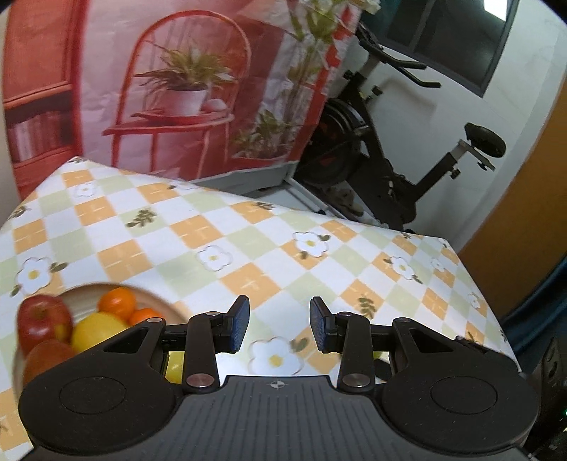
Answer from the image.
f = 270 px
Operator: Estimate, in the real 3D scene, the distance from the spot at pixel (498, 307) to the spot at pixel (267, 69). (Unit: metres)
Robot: Roughly 1.182 m
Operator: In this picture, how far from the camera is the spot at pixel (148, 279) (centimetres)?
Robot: Roughly 26.8 cm
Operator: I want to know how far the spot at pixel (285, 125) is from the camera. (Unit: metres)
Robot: Roughly 1.061 m
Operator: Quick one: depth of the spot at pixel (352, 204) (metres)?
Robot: Roughly 1.449 m
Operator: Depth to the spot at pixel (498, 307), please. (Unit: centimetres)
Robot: Roughly 68.0 cm
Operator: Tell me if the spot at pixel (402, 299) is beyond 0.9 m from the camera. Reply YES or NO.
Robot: NO
